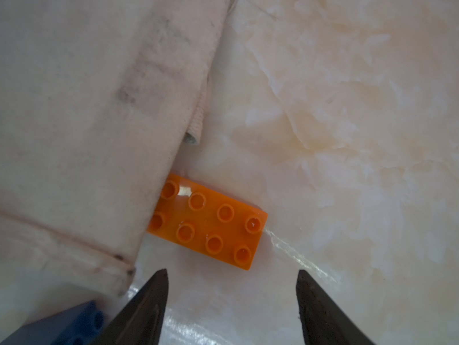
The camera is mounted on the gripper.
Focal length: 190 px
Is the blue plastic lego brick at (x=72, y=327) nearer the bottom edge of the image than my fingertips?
Yep.
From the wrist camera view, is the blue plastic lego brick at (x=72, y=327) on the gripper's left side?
Yep.
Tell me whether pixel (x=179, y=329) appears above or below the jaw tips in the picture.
Below.
